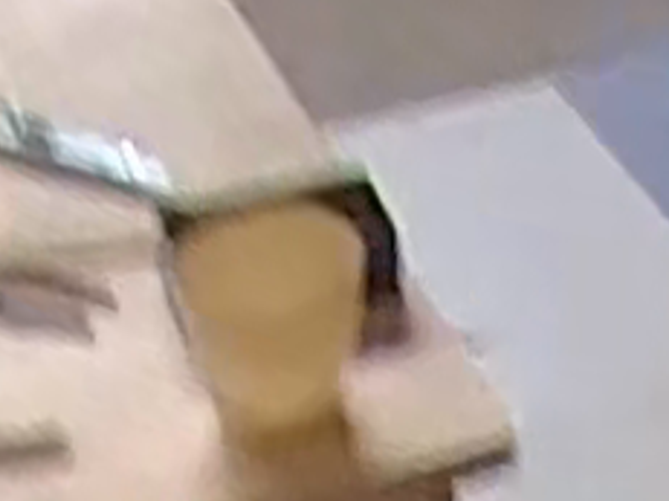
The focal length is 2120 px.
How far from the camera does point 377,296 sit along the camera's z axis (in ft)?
5.10

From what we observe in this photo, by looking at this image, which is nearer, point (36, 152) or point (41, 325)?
point (41, 325)

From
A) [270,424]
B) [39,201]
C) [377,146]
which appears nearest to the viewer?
[270,424]

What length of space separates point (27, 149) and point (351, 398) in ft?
1.42

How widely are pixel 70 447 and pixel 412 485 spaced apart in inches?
9.44

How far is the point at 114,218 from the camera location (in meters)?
1.68

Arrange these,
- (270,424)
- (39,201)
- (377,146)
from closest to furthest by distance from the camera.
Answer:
(270,424), (39,201), (377,146)

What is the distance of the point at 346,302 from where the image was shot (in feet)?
4.94

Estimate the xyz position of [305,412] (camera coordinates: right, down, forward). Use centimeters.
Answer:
(-2.1, 11.6, 151.4)

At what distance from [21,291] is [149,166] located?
0.559ft

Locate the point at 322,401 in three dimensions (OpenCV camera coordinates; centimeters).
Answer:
(-0.8, 10.7, 151.3)

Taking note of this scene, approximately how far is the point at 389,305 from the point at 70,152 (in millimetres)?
366

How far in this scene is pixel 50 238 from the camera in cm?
167.2

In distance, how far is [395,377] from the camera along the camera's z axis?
5.047ft

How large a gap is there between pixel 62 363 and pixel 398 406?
0.821 ft

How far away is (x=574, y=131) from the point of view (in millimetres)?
2728

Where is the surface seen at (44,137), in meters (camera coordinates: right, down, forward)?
(-0.246, -0.096, 1.809)

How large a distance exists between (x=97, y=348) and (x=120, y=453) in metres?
0.12

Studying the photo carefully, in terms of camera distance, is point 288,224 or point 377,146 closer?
point 288,224

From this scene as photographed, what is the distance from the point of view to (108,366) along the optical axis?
156.8 centimetres

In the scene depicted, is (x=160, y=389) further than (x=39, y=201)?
No

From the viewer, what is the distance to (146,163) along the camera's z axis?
1743mm

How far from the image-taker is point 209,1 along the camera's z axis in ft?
6.39
